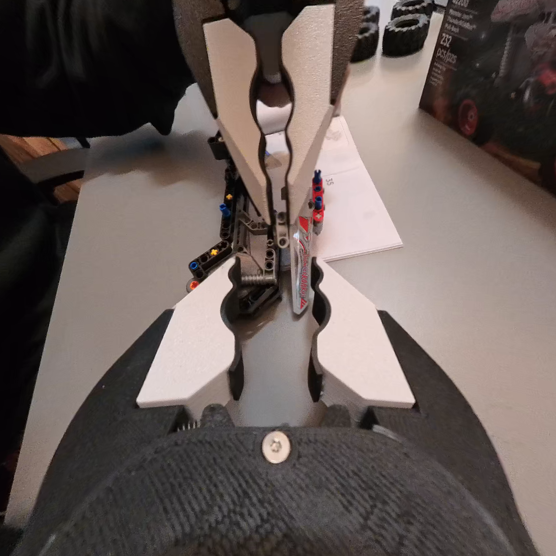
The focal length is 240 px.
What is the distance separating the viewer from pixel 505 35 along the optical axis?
173 millimetres

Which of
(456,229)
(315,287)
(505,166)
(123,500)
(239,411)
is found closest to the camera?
(123,500)

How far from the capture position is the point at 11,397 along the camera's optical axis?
248mm

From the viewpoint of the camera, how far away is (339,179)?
9.21 inches

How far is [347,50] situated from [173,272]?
0.20m

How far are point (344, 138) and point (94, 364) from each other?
12.49 inches

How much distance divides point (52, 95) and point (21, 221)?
14.4 centimetres

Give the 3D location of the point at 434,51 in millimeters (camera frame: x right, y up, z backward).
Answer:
(147, 212, -227)

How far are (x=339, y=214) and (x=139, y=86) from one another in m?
0.25

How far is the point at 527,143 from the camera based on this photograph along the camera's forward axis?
0.18 m

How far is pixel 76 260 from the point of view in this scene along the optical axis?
25.2 centimetres

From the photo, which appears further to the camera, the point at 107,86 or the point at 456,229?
the point at 107,86

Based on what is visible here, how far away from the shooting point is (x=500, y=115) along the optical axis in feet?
0.64

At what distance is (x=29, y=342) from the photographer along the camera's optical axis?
25.9 cm

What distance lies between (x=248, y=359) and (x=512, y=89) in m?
0.28

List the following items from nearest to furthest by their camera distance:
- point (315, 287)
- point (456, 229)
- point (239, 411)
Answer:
point (315, 287), point (239, 411), point (456, 229)

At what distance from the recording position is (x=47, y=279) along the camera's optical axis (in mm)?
282

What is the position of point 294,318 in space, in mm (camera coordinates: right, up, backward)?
(12, -29, -173)

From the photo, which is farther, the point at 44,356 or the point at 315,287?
the point at 44,356

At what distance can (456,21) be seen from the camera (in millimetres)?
200

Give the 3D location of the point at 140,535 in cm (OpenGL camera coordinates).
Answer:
(-2.2, -4.2, -3.8)

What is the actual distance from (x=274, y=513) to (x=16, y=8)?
423 millimetres

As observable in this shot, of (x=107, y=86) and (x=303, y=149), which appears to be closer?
(x=303, y=149)
